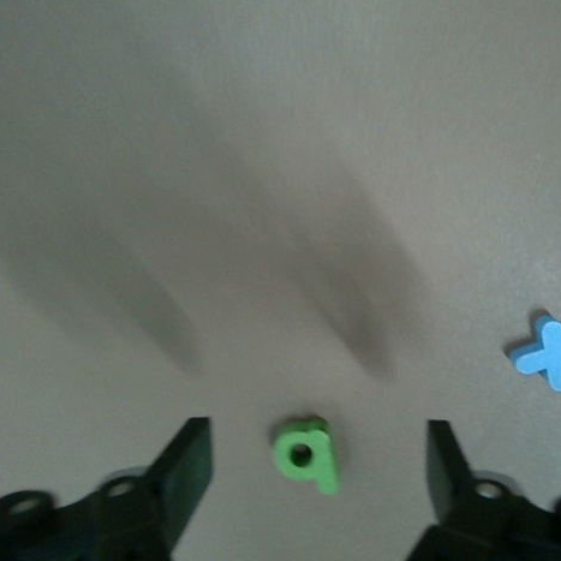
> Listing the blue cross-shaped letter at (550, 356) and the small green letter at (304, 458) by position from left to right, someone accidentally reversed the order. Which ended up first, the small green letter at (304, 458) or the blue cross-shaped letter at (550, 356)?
the blue cross-shaped letter
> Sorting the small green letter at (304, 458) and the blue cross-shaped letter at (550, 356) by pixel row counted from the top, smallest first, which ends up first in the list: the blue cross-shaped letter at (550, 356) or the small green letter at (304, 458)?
the blue cross-shaped letter
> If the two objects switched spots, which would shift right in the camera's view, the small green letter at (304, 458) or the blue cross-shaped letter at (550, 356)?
the small green letter
